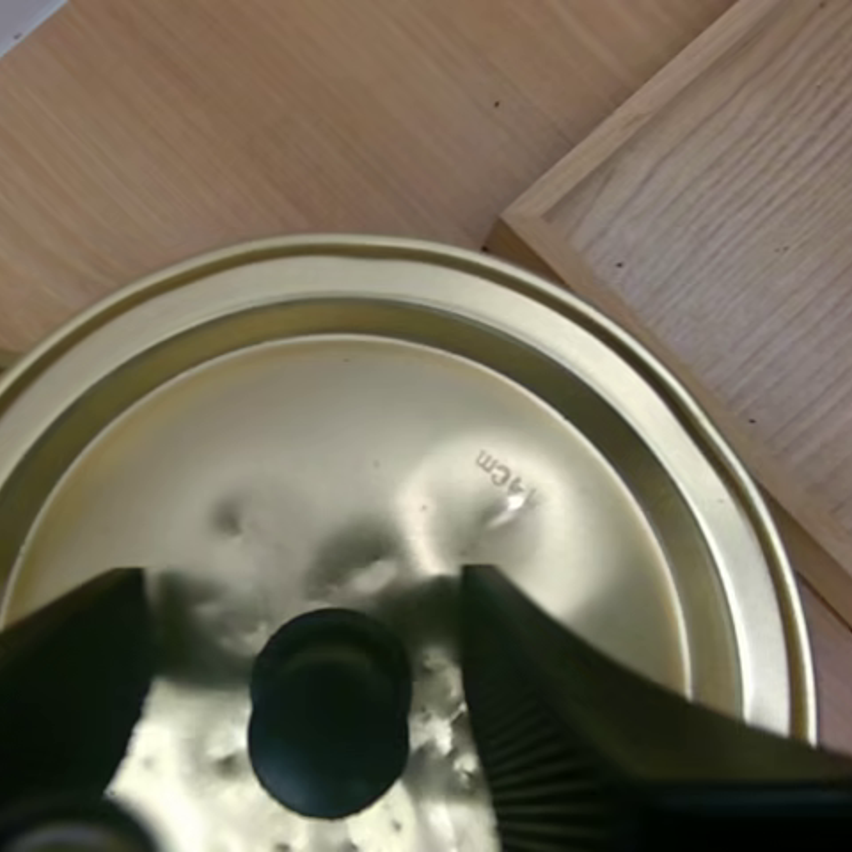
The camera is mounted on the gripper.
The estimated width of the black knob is 2.4 cm.
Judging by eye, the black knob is 10.2 cm from the camera.
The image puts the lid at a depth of 13.3 cm.
